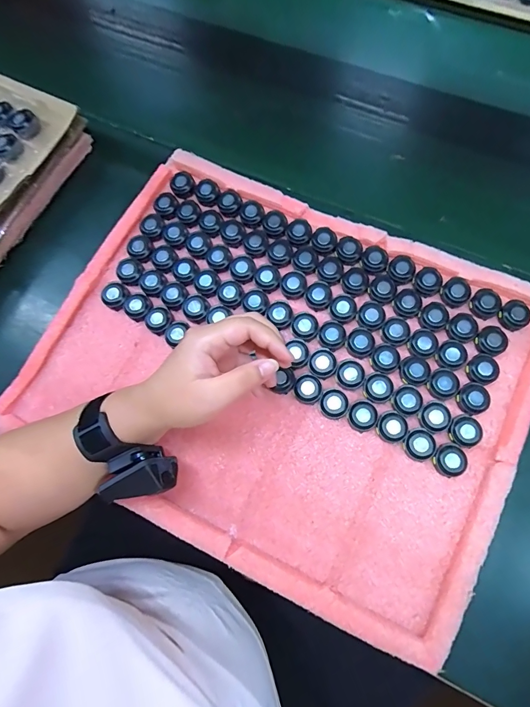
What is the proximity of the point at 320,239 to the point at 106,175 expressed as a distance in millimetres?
319

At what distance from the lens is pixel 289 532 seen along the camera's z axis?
332mm

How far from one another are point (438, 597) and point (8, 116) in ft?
2.326

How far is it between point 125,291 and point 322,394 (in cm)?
25.0

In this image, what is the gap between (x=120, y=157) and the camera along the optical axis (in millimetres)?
535

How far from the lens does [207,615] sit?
1.167ft

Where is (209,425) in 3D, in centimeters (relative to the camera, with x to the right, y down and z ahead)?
(-5.5, 7.6, 37.8)

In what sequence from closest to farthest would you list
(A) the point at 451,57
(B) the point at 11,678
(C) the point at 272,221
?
1. (B) the point at 11,678
2. (C) the point at 272,221
3. (A) the point at 451,57

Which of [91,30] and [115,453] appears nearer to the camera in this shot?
[115,453]

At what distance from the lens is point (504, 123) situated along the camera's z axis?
1.539 ft

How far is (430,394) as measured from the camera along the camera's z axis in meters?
0.348

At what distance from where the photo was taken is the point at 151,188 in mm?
475

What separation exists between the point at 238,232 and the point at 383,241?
16.6 cm

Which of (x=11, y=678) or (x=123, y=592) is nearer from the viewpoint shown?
(x=11, y=678)

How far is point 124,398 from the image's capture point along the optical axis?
305 mm

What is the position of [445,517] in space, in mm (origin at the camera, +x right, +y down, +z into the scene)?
(168, 153, 312)

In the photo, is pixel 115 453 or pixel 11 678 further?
pixel 115 453

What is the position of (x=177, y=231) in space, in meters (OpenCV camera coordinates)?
(-0.097, -0.138, 0.443)

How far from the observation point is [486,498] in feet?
0.989

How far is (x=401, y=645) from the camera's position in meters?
0.282

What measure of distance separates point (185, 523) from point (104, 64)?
741mm

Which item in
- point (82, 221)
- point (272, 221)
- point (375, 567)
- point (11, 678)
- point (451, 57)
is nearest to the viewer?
point (11, 678)

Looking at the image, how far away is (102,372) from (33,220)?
0.794 ft
